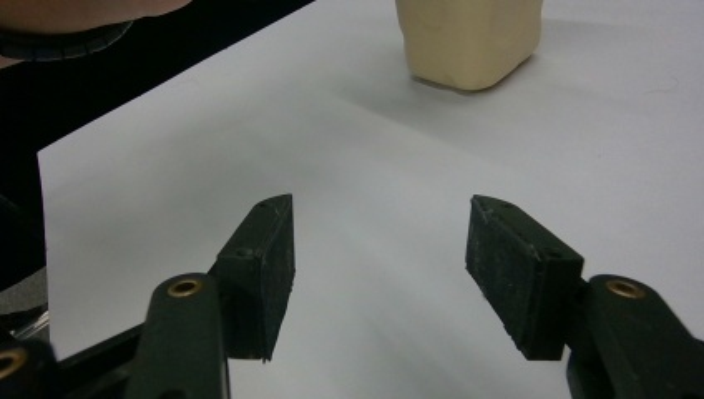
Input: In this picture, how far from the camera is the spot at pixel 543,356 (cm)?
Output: Close to 7.5 centimeters.
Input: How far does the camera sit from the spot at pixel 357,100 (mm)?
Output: That's 300 millimeters.
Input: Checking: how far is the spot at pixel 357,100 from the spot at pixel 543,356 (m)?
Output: Roughly 0.255 meters.
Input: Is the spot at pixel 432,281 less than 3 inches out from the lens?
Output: Nope
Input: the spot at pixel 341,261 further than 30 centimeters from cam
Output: Nope
